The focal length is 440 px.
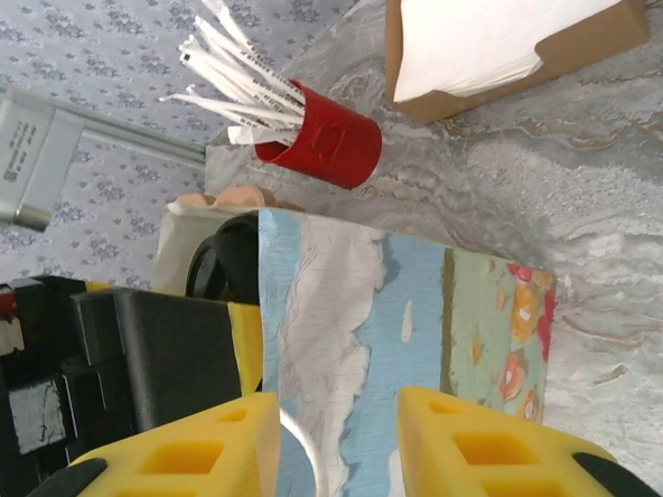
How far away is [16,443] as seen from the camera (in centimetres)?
11.7

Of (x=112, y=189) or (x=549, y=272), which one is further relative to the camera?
(x=112, y=189)

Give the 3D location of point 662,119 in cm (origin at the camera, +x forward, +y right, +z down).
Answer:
(30.2, 23.2, -9.1)

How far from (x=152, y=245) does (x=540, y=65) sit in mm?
731

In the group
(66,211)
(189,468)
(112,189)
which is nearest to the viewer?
(189,468)

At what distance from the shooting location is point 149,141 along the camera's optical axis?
879 mm

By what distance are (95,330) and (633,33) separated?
0.382 metres

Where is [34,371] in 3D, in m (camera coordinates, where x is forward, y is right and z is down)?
(0.131, -0.090, 0.037)

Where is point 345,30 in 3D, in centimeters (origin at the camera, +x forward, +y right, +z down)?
(60.4, 2.0, -30.4)

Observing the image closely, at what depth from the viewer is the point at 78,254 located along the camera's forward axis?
2.468 feet

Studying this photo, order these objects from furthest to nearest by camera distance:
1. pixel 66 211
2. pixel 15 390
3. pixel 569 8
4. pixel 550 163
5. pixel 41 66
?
1. pixel 66 211
2. pixel 41 66
3. pixel 550 163
4. pixel 569 8
5. pixel 15 390

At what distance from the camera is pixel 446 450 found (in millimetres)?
66

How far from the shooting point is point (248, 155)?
762mm

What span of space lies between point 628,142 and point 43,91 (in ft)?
2.823

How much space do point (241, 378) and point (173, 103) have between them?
76.9 cm

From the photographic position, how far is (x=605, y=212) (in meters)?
0.321

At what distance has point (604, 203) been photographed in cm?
32.2

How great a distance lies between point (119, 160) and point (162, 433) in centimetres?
89.1

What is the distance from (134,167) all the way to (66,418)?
83.2cm

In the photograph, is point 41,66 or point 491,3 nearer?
point 491,3

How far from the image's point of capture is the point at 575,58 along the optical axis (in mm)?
337

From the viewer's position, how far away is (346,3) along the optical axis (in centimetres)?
62.2

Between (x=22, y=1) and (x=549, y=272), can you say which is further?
(x=22, y=1)
